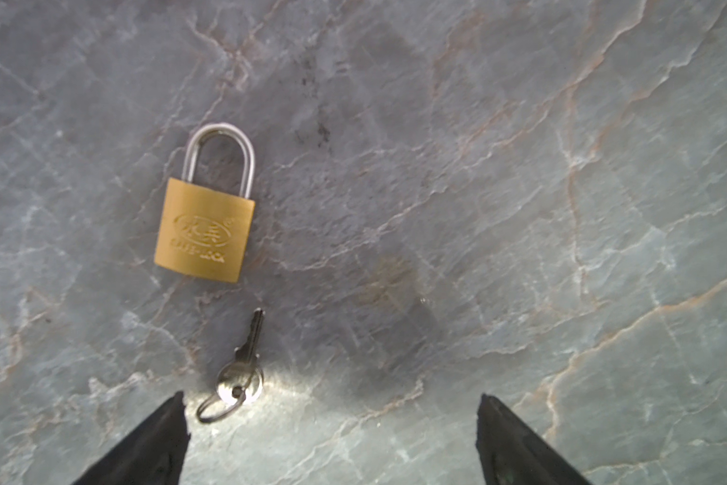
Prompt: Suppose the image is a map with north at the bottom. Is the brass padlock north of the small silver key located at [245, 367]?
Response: no

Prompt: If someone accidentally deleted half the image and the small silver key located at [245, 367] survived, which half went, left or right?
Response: right

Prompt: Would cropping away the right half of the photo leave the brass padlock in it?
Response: yes

